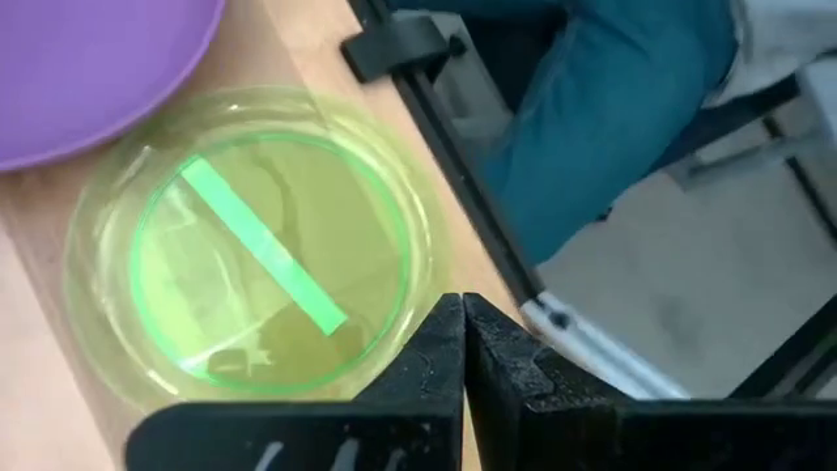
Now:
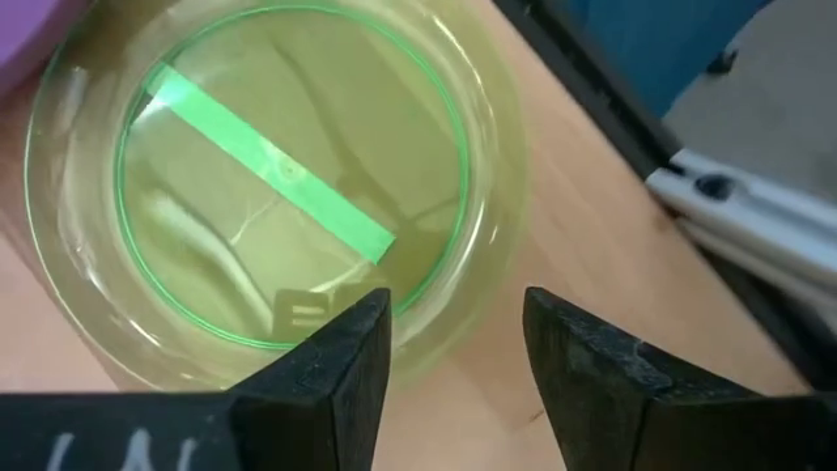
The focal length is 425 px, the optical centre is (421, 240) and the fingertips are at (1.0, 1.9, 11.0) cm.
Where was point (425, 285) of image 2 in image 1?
[362, 357]
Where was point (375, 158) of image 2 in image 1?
[343, 259]
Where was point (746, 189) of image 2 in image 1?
[576, 324]
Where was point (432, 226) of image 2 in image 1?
[374, 314]
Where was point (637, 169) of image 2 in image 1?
[516, 298]
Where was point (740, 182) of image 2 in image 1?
[574, 319]
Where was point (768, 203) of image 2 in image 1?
[585, 335]
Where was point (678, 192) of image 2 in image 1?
[538, 319]
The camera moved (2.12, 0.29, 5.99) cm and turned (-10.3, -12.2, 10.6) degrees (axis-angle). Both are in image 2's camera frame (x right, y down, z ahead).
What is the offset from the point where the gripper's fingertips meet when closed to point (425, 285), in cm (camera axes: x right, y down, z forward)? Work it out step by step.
Same point in image 1: (362, 357)
Lens distortion: small
Corrected for the turn = (362, 357) rotated by (10.3, 12.2, -10.6) degrees = (468, 278)
Disparity in x = 468 - 425 = 43 px
Pixels from centre = 468 - 421 = 47 px
Depth = (focal length × move right - pixels from centre × move ahead) / disparity = (425 × 2.12 - 47 × 5.99) / 43 = (901 - 281.53) / 43 = 619.47 / 43 = 14.4 cm
Right of the camera = (x - centre x) × depth / focal length = (425 - 421) × 14.4 / 425 = 0.1 cm
Down from the camera = (y - centre y) × depth / focal length = (285 - 240) × 14.4 / 425 = 1.5 cm
From the fingertips = (right, down, depth) - fingertips = (0.1, 1.5, 14.4) - (1.0, 1.9, 11.0) = (-0.9, -0.4, 3.4) cm
If I closed now, would that point be between the fingertips? no
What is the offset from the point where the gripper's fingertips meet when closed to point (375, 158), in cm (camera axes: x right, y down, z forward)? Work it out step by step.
Same point in image 1: (343, 259)
Lens distortion: small
Corrected for the turn = (343, 259) rotated by (10.3, 12.2, -10.6) degrees = (432, 188)
Disparity in x = 432 - 375 = 57 px
Pixels from centre = 432 - 421 = 11 px
Depth = (focal length × move right - pixels from centre × move ahead) / disparity = (425 × 2.12 - 11 × 5.99) / 57 = (901 - 65.89) / 57 = 835.11 / 57 = 14.7 cm
Right of the camera = (x - centre x) × depth / focal length = (375 - 421) × 14.7 / 425 = -1.6 cm
Down from the camera = (y - centre y) × depth / focal length = (158 - 240) × 14.7 / 425 = -2.8 cm
From the fingertips = (right, down, depth) - fingertips = (-1.6, -2.8, 14.7) - (1.0, 1.9, 11.0) = (-2.6, -4.7, 3.7) cm
If I closed now, would that point be between the fingertips? no
